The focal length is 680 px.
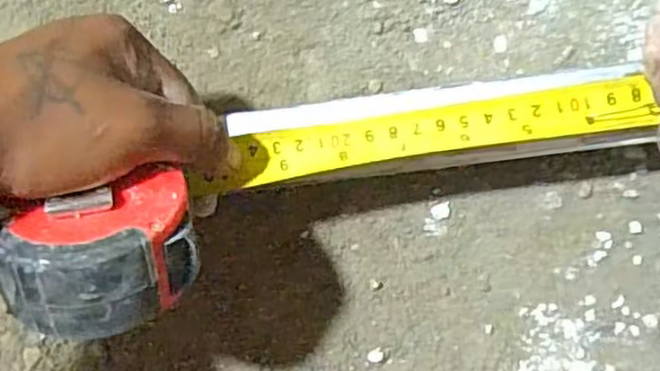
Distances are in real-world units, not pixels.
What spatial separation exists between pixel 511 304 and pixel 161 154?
0.197m

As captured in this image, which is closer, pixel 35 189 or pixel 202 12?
pixel 35 189

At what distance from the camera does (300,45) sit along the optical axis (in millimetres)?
330

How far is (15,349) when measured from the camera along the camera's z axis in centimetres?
35.2

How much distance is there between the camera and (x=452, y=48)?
330 millimetres

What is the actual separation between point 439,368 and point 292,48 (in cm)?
17.8

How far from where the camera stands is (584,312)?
345 mm

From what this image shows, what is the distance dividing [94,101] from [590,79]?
20.1 centimetres

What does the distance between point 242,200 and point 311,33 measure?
0.088 m

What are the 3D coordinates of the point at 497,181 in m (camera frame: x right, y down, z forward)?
(0.080, -0.002, 0.339)

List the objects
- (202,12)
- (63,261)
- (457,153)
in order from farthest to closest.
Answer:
(202,12) → (457,153) → (63,261)

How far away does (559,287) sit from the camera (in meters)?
0.343

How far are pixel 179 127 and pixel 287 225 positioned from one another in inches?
4.51

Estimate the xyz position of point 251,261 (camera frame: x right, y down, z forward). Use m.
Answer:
(-0.040, 0.039, 0.341)

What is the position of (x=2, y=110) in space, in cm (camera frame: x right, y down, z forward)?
(-10.2, -2.3, 20.2)

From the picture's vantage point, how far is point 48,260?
205mm

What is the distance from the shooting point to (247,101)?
13.06 inches

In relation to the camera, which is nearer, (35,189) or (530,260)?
(35,189)

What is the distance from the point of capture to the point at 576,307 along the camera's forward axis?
344 mm

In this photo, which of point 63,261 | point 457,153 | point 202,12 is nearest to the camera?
point 63,261

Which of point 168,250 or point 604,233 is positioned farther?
point 604,233

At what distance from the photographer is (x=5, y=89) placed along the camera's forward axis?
20.6 centimetres

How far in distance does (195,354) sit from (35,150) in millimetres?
175
